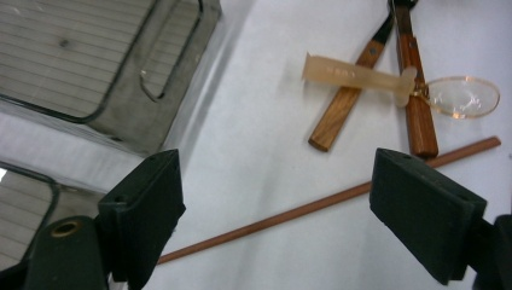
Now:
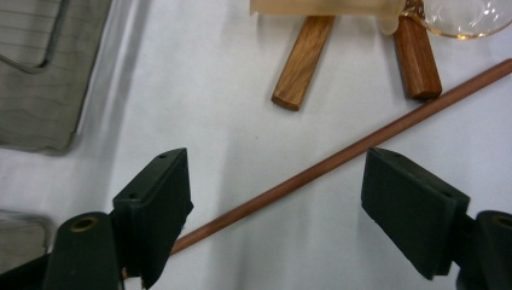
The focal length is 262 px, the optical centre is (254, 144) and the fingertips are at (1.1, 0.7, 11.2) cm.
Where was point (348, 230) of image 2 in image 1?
[355, 248]
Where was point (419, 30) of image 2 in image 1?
[424, 107]
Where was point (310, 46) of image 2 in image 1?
[342, 107]
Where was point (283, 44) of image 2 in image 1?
[321, 102]
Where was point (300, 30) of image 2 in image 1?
[335, 95]
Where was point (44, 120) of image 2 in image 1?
[147, 132]
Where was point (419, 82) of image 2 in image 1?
[420, 144]
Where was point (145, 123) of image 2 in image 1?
[213, 145]
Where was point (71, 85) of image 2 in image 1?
[167, 111]
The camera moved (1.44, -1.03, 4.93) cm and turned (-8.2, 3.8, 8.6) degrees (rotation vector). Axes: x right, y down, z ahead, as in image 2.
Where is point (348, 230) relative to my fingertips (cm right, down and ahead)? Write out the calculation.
In image 1: (355, 248)
Lens distortion: small
Without the rotation = (355, 248) rotated by (8.2, -3.8, -8.6) degrees = (343, 191)
Shift in y = 191 - 230 = -39 px
Pixels from centre = 191 - 144 = 47 px
Depth = (focal length * move down - pixels from centre * move ahead) / shift = (262 * (-1.03) - 47 * 4.93) / (-39) = (-269.86 - 231.71) / (-39) = -501.57 / (-39) = 12.9 cm
Right of the camera = (x - centre x) * depth / focal length = (348 - 254) * 12.9 / 262 = 4.6 cm
Down from the camera = (y - centre y) * depth / focal length = (230 - 144) * 12.9 / 262 = 4.2 cm
Offset = (right, down, depth) - fingertips = (4.6, 4.2, 12.9) - (1.1, 0.7, 11.2) = (3.5, 3.5, 1.7) cm
Between the fingers? no
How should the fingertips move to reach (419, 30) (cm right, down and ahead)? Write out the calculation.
In image 1: (424, 107)
Lens distortion: small
Without the rotation = (424, 107) rotated by (8.2, -3.8, -8.6) degrees = (396, 46)
Shift in x = 396 - 419 = -23 px
Pixels from centre = 396 - 254 = 142 px
Depth = (focal length * move right - pixels from centre * move ahead) / shift = (262 * 1.44 - 142 * 4.93) / (-23) = (377.28 - 700.06) / (-23) = -322.78 / (-23) = 14.0 cm
Right of the camera = (x - centre x) * depth / focal length = (419 - 254) * 14.0 / 262 = 8.8 cm
Down from the camera = (y - centre y) * depth / focal length = (30 - 144) * 14.0 / 262 = -6.1 cm
Offset = (right, down, depth) - fingertips = (8.8, -6.1, 14.0) - (1.1, 0.7, 11.2) = (7.7, -6.8, 2.8) cm
Between the fingers? no
